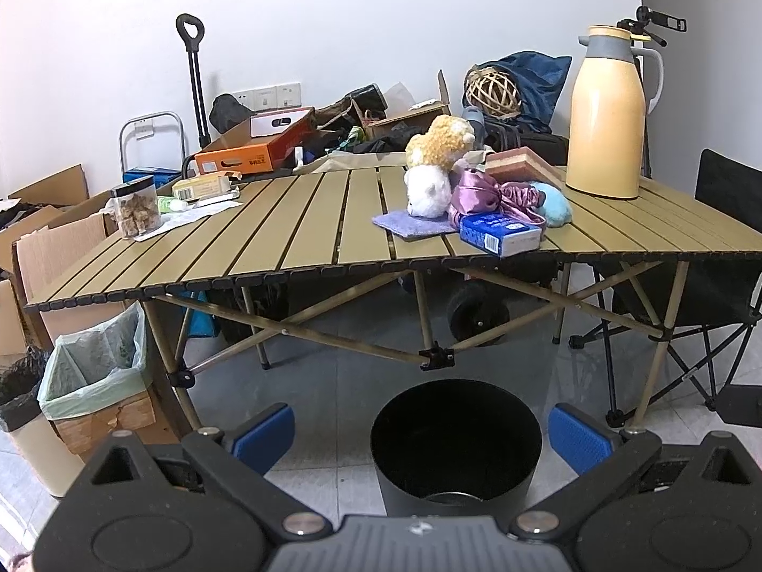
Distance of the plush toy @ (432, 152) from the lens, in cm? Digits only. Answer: 46.8
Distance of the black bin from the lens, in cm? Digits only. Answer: 62.7
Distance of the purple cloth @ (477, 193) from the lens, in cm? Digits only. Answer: 42.9
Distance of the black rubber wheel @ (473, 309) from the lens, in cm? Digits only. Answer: 106.0
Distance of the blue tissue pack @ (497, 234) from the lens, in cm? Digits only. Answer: 38.3
